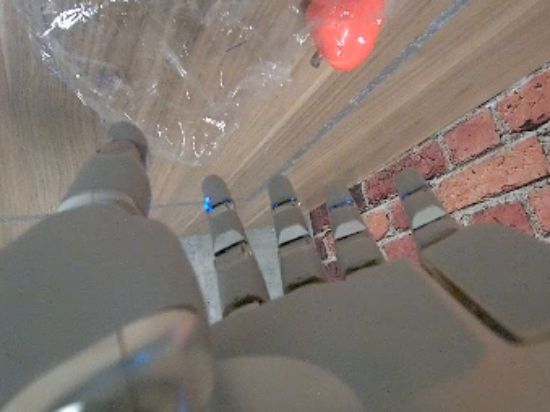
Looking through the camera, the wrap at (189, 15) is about 26.5 centimeters away.
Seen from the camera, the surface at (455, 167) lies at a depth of 63.0 centimeters.
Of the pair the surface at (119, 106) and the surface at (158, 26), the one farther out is the surface at (119, 106).
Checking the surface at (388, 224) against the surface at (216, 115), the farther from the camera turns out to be the surface at (388, 224).
